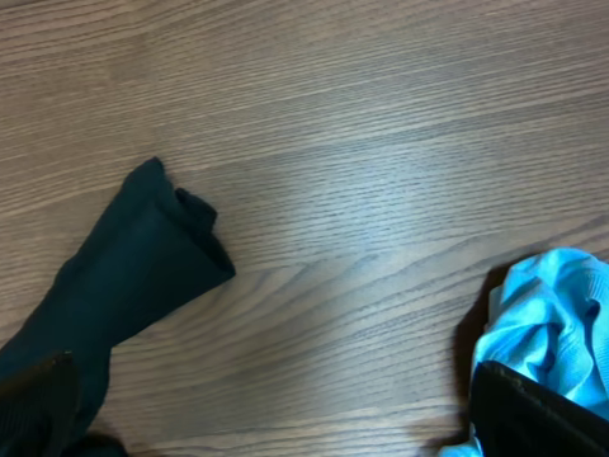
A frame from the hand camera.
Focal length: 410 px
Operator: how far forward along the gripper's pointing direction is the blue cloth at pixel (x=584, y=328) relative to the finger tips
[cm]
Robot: 14.7 cm
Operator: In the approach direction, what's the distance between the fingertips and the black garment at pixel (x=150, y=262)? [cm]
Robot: 17.6 cm
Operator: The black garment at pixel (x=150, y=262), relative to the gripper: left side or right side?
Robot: Left
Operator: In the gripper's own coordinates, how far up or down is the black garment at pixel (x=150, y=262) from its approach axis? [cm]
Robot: Down: 7.4 cm
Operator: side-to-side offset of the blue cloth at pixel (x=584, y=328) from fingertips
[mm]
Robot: Right: 207 mm
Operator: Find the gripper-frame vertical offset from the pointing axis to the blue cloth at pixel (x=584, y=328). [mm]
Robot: Down: 108 mm
